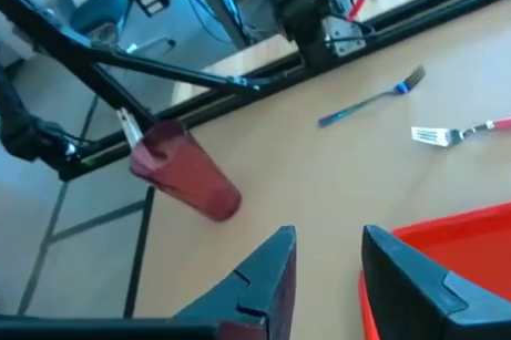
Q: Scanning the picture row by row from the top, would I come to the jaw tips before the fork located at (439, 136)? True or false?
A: false
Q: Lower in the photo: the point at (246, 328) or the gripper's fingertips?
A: the point at (246, 328)
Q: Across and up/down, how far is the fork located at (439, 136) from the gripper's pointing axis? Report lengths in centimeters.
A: right by 17, down by 5
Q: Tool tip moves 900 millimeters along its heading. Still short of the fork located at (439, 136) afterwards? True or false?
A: false
